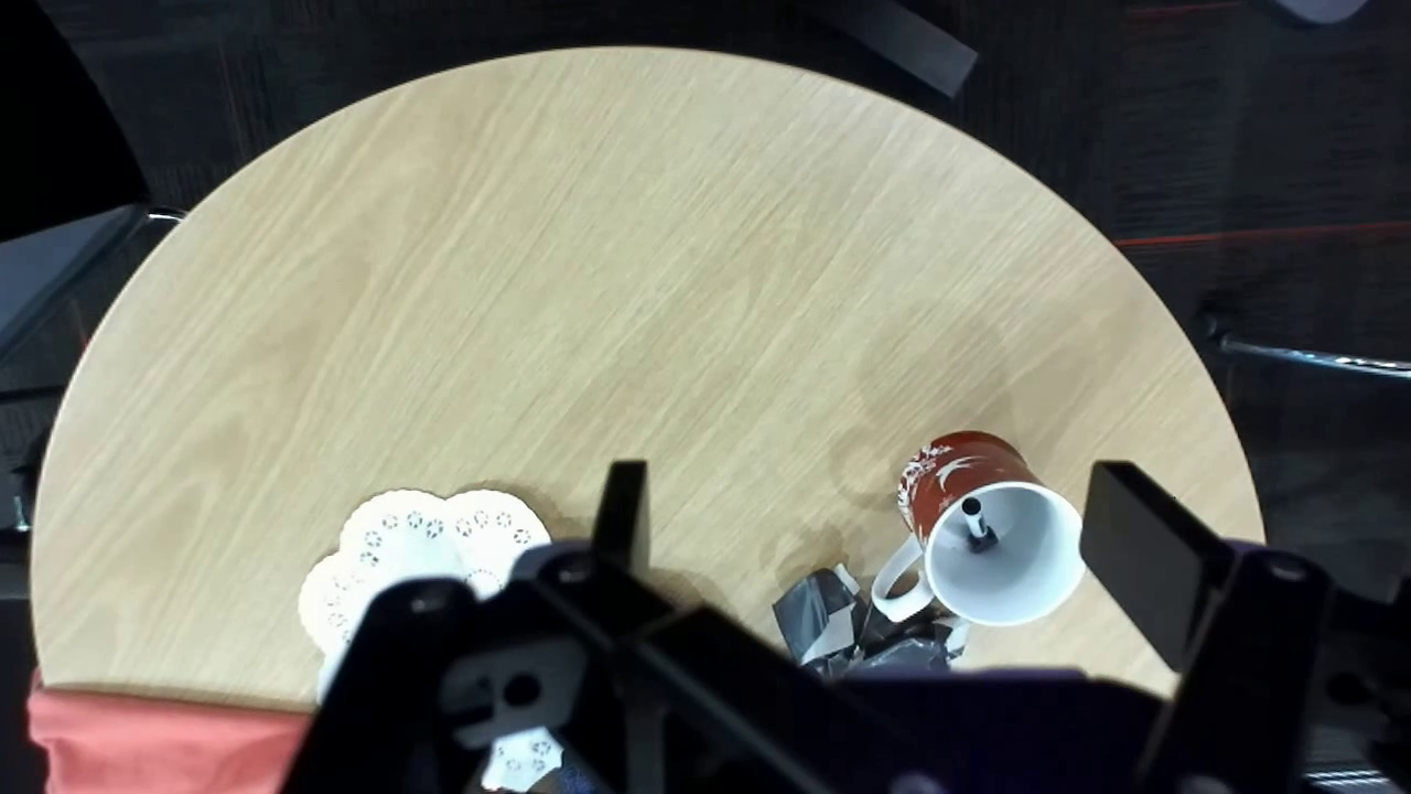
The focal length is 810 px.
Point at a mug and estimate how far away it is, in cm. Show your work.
Location: (1006, 582)
Endpoints: (975, 622), (984, 433)
Size in the image = sqrt((984 - 975)**2 + (622 - 433)**2) = 189 px
Actual size ~ 12.2 cm
Distance from the camera = focal length * actual size / size in the image = 810 * 12.2 / 189 = 52.3 cm
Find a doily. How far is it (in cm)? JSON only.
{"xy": [413, 536], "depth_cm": 56.8}
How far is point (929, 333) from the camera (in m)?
0.52
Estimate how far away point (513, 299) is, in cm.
52.4
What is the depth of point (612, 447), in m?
0.55
